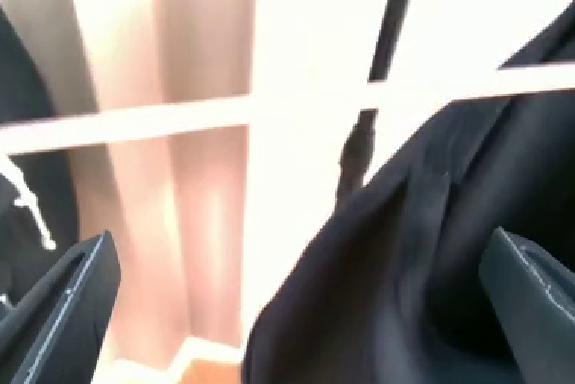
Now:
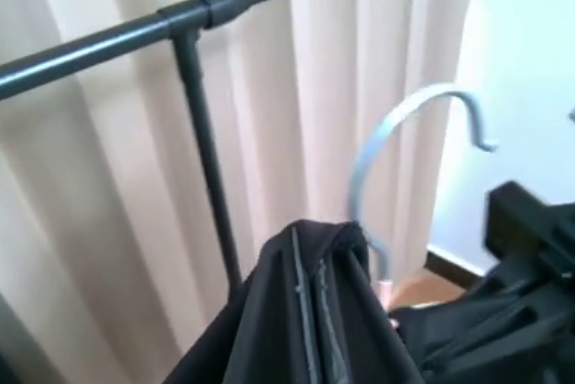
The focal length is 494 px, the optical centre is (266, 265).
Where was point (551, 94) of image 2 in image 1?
out of view
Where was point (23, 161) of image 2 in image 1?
out of view
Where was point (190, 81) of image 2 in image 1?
out of view
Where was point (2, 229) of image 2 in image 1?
out of view
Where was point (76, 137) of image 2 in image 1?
out of view
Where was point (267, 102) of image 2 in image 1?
out of view
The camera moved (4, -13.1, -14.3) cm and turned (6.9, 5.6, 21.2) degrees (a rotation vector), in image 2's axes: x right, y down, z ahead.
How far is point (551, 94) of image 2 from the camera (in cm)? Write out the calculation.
Match in image 1: out of view, so can't triangulate
Depth ≈ 114.1 cm
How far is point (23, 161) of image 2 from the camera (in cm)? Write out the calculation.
Match in image 1: out of view, so can't triangulate
Depth ≈ 64.3 cm
